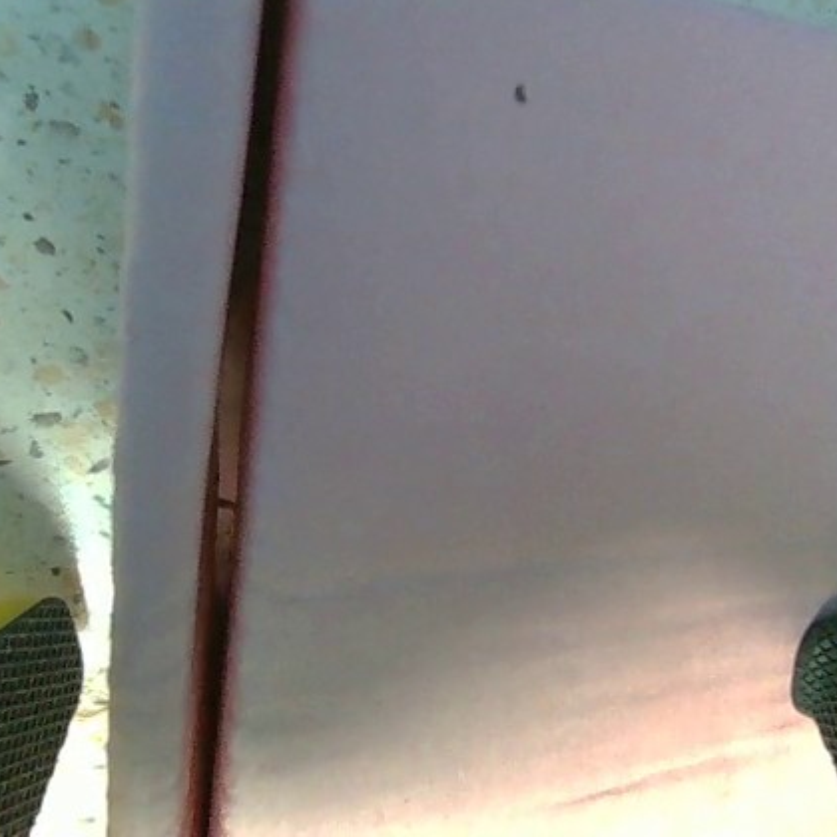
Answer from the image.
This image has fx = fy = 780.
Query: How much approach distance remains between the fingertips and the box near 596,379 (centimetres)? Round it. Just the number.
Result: 2
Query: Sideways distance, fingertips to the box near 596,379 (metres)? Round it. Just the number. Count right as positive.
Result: 0.02
